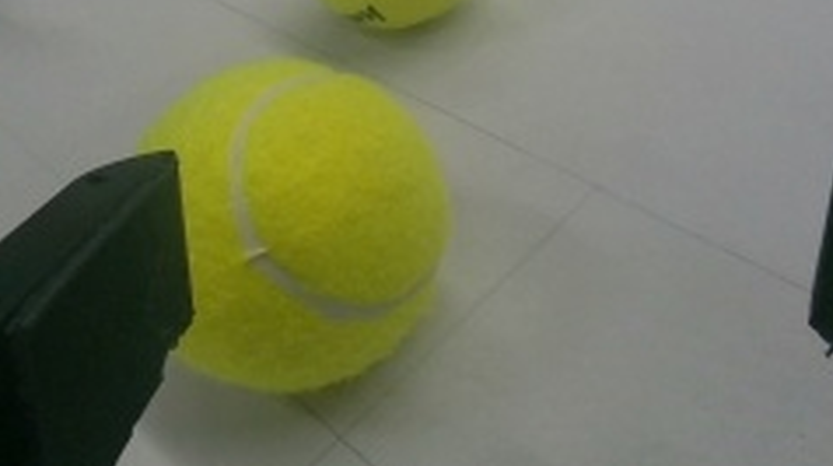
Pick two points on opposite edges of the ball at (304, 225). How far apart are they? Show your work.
Real span ≈ 6.3 cm
Opposite edges: (273, 59), (334, 379)
Span in pixels = √((334 − 273)² + (379 − 59)²) = 326 px
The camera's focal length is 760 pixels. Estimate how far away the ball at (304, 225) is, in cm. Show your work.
Distance from the camera = focal length × real span / span in pixels = 760 × 6.3 / 326 = 14.7 cm
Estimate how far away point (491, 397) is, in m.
0.160
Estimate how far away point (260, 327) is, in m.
0.135
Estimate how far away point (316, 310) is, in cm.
13.5
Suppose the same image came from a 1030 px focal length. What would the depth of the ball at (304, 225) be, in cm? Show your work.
Distance from the camera = focal length × real span / span in pixels = 1030 × 6.3 / 326 = 19.9 cm
